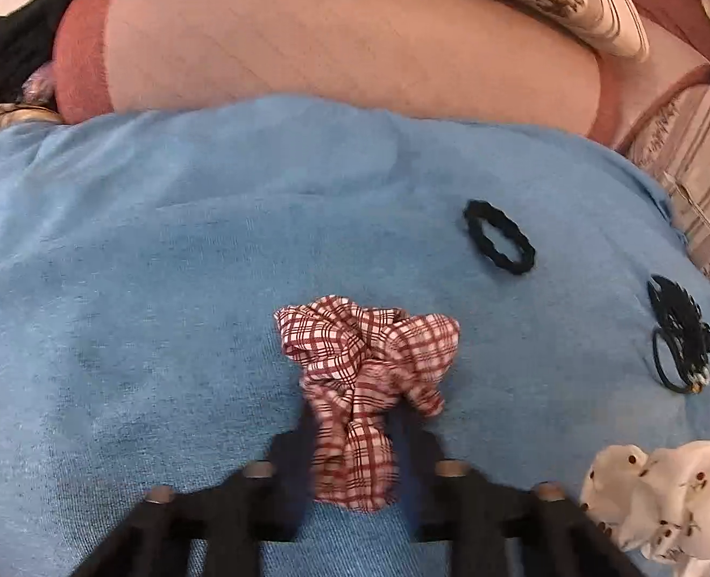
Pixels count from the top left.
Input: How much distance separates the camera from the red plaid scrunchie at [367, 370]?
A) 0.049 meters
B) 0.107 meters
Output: B) 0.107 meters
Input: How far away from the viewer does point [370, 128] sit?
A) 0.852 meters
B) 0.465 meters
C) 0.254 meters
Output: C) 0.254 meters
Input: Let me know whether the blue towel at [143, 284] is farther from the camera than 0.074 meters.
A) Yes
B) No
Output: A) Yes
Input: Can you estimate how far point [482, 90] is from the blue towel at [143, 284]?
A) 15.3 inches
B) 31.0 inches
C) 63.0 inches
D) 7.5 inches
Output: A) 15.3 inches
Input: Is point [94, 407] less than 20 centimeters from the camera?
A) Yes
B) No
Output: A) Yes
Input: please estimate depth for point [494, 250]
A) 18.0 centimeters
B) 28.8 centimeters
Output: A) 18.0 centimeters
